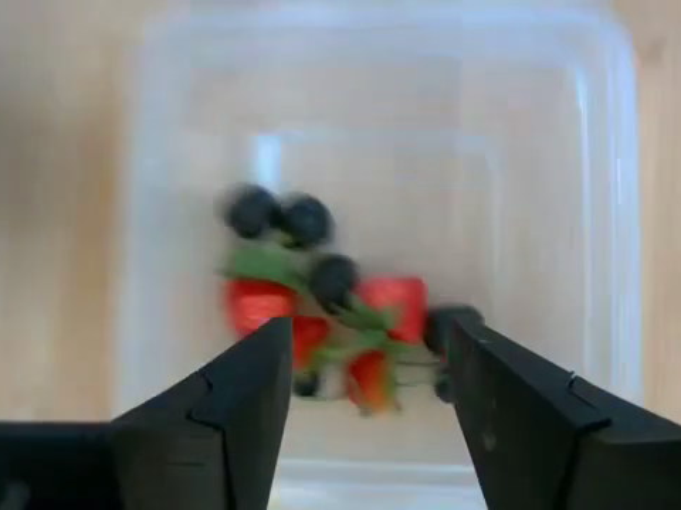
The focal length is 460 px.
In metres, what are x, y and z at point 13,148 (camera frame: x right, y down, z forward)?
(-0.163, -0.053, 0.224)

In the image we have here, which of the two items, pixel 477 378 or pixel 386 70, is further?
pixel 386 70

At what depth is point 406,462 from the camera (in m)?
0.205

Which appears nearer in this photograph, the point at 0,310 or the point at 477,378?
the point at 477,378

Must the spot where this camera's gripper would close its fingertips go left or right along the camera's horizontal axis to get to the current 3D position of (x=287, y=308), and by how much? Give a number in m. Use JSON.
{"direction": "left", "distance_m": 0.031}

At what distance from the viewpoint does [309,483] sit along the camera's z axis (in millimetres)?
206

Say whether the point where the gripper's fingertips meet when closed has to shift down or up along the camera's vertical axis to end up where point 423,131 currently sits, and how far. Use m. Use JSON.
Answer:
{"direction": "up", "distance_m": 0.078}

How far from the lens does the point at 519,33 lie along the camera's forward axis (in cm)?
21.6

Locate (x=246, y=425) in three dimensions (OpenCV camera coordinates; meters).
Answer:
(-0.014, 0.025, 0.068)

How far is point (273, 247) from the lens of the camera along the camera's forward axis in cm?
20.6

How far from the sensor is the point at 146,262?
0.216 meters

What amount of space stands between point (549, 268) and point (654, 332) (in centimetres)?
5.3

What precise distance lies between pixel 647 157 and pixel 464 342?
175 mm

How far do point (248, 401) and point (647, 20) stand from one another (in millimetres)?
250

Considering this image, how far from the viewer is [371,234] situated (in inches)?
8.38

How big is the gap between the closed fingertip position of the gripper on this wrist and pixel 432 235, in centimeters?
11.1

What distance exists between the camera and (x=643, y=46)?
8.40 inches

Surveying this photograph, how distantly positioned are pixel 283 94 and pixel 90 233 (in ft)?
0.377

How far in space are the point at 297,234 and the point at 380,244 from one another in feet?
0.130

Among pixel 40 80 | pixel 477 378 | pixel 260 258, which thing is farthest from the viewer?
pixel 40 80

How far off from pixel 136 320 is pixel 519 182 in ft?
0.623

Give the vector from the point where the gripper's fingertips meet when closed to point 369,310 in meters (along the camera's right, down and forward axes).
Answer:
(0.004, 0.003, 0.082)

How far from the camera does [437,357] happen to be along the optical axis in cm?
20.4

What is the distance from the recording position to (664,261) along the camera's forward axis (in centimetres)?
20.6

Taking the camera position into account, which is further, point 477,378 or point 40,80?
point 40,80

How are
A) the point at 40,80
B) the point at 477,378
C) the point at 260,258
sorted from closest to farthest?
the point at 477,378, the point at 260,258, the point at 40,80

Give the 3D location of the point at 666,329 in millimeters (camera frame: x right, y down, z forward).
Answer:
(144, 33, 204)
